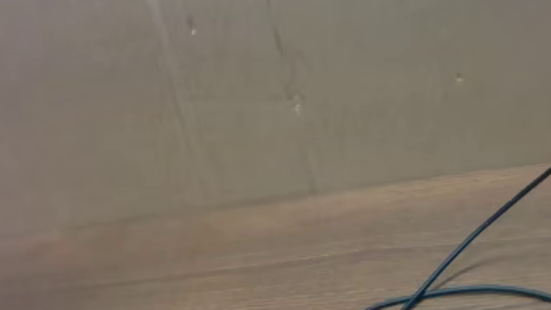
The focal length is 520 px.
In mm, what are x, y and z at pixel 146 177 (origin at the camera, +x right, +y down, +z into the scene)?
(-168, 31, 722)

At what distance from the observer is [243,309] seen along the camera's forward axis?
45.8 cm

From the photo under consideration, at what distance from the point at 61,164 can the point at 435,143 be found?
504 millimetres

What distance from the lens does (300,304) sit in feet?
1.435

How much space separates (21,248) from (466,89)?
2.045 ft

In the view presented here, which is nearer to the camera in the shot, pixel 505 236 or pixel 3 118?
pixel 505 236

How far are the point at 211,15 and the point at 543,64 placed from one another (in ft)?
1.226

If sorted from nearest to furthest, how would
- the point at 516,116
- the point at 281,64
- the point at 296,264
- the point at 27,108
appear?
the point at 296,264, the point at 516,116, the point at 281,64, the point at 27,108

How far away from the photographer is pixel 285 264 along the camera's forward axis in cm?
51.1

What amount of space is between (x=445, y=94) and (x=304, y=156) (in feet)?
0.614

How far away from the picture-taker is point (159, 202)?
0.731m

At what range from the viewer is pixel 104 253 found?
0.663 m

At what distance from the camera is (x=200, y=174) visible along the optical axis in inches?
27.43

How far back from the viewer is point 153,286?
21.50 inches

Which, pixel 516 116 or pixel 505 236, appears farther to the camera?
pixel 516 116

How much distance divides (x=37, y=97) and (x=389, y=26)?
46.2 centimetres

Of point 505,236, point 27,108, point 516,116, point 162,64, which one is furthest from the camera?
point 27,108

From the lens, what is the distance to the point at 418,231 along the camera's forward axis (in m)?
0.497

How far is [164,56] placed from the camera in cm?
65.5

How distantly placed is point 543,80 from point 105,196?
583mm

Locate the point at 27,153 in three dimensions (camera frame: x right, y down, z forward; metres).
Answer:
(-0.333, 0.001, 0.762)

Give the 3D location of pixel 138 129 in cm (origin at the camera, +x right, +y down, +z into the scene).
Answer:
(-17.1, -3.1, 70.0)

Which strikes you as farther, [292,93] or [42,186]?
[42,186]
